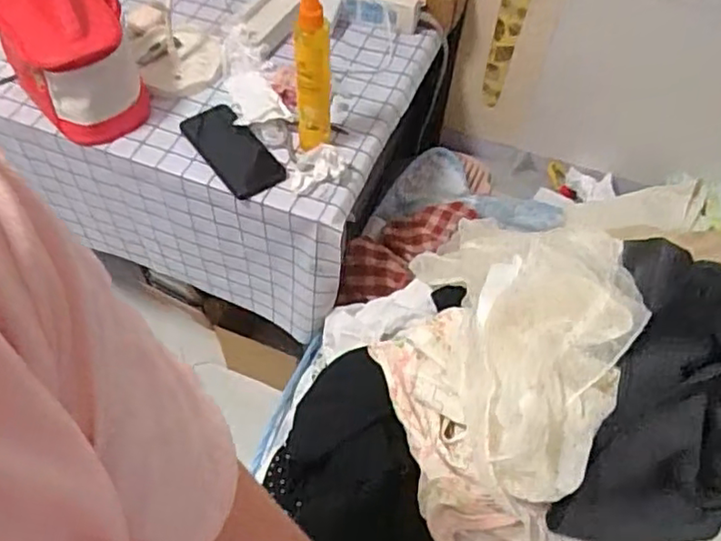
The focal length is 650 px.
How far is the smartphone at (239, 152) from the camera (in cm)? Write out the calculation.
Edges: (201, 111), (266, 190)
Actual size across the line of sight ≈ 13.7 cm
Apparent size = sqrt((266 - 201)^2 + (190 - 111)^2) = 102 px
Distance = focal length * actual size / apparent size = 650 * 13.7 / 102 = 87.3 cm
